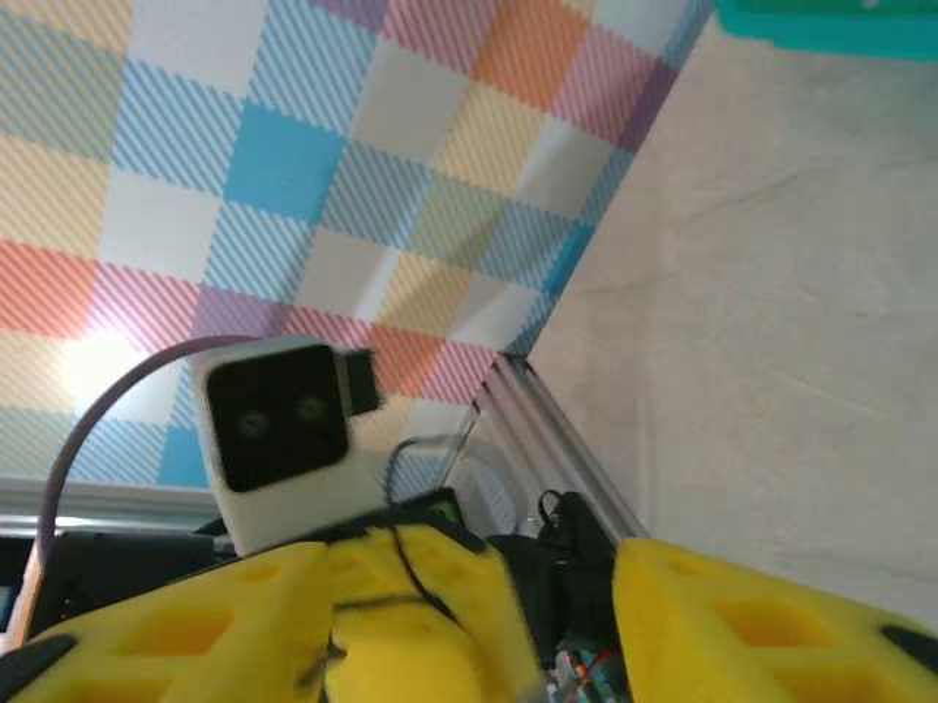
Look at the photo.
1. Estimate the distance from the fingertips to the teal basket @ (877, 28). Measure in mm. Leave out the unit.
301
